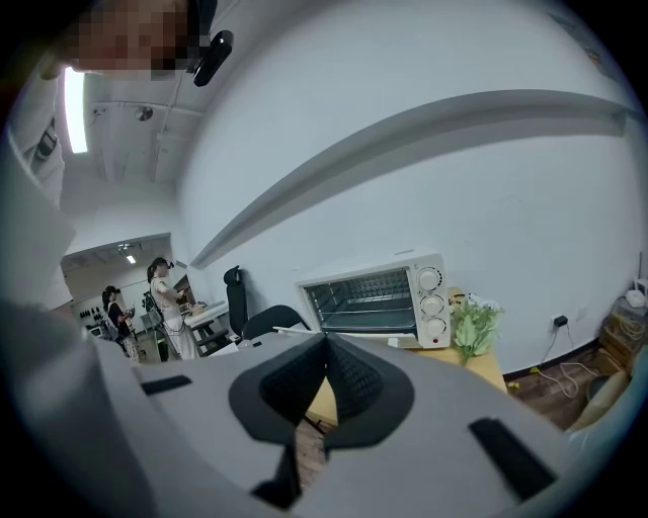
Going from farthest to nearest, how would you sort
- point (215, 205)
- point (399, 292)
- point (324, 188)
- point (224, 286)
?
1. point (224, 286)
2. point (215, 205)
3. point (324, 188)
4. point (399, 292)

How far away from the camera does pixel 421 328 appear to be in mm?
325

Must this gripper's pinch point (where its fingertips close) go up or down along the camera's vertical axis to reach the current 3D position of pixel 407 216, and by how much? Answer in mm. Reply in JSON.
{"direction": "up", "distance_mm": 242}

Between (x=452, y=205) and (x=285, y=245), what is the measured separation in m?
0.987

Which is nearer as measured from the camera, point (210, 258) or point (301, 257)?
point (301, 257)

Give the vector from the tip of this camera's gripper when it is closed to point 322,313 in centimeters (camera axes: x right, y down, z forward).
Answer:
(-0.6, 15.4, 44.0)

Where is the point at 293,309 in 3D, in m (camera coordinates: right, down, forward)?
(-0.252, 0.397, 1.123)

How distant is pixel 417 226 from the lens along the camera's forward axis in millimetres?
627

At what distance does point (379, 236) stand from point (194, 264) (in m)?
2.990

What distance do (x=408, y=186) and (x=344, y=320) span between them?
632 mm

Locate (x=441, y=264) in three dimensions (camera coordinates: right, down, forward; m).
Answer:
(0.243, 0.015, 0.276)

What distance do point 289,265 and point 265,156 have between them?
730mm

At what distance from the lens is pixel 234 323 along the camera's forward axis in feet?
4.362

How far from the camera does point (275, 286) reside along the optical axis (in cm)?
120.6

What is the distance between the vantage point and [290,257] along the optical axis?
104.8cm

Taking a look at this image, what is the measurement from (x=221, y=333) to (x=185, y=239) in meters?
2.184

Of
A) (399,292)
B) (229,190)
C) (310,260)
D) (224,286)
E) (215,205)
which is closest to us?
(399,292)

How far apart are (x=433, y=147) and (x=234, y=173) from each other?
1.283 metres

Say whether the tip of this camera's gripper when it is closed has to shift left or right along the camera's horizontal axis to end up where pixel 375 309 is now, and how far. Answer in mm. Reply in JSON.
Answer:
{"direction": "right", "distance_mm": 188}

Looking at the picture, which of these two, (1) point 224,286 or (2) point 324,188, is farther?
(1) point 224,286

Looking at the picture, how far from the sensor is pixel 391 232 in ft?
2.269

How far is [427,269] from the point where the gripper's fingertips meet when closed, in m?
0.293

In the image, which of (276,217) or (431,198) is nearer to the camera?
(431,198)

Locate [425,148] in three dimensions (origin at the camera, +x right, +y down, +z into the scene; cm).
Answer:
(44.5, -48.8, 52.6)

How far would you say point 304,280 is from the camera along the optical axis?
0.483 meters

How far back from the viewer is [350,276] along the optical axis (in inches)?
15.54

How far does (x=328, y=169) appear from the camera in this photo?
0.770m
